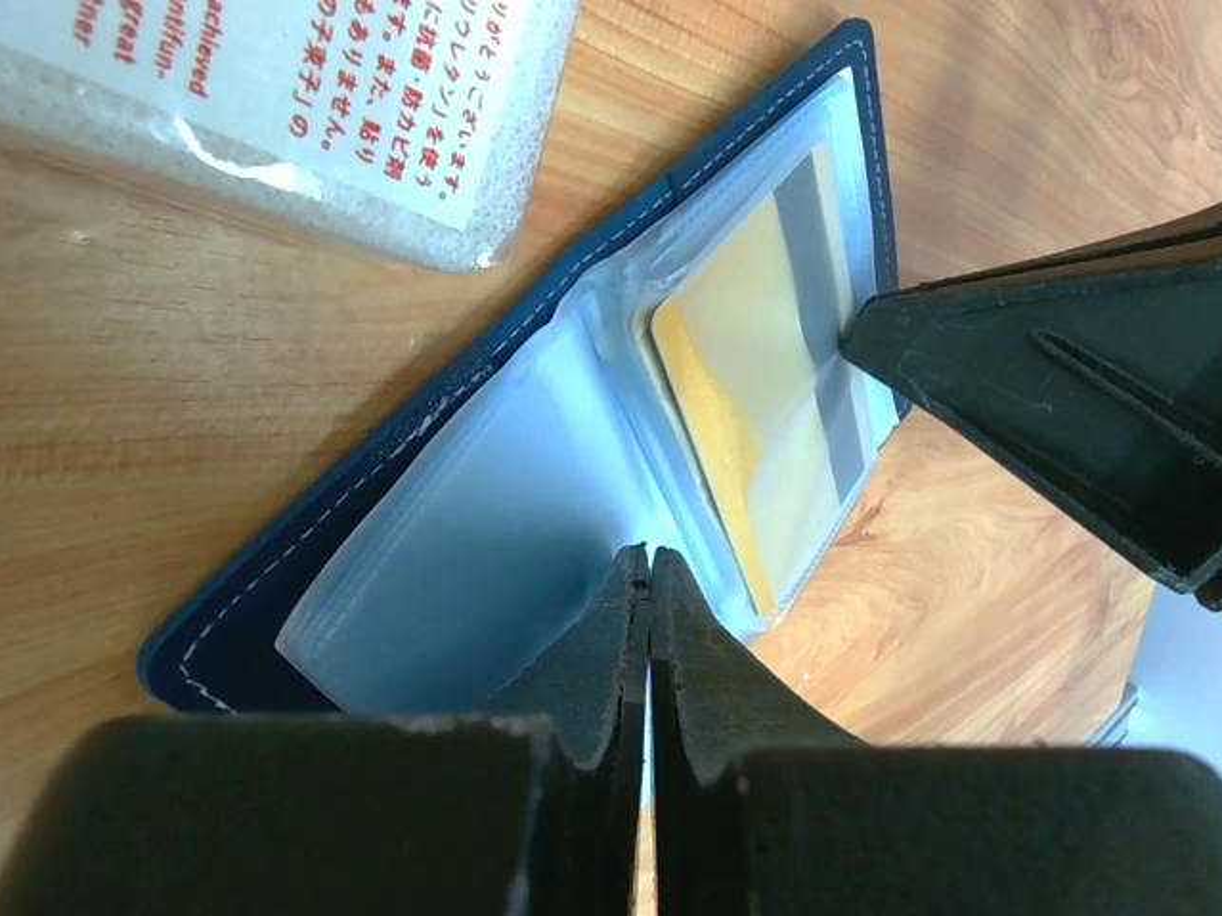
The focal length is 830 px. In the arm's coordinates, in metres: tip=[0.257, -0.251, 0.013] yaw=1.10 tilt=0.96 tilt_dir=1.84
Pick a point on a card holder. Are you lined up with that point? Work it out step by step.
Card holder: pixel (215, 668)
Going straight down, the gripper lands at: (613, 550)
Gap right in the picture ≈ -0.072 m
Gap up in the picture ≈ 0.007 m (measured parallel to the ground, though from here the point appears below the landing spot)
Picture right, in the arm's axes = (cos(yaw), sin(yaw)) = (cos(1.10), sin(1.10)) = (0.454, 0.891)
Picture up, in the arm's axes = (-sin(yaw), cos(yaw)) = (-0.891, 0.454)
Move = gap right × picture right + gap up × picture up = -0.072 × (0.454, 0.891) + 0.007 × (-0.891, 0.454) = (-0.039, -0.061) m
New position = tip + move = (0.257, -0.251) + (-0.039, -0.061) = (0.218, -0.312) m
Length of the move = √((-0.039)² + (-0.061)²) = 0.072 m
Lined up (within 0.02 m)? 0.072 ≥ 0.02, so no
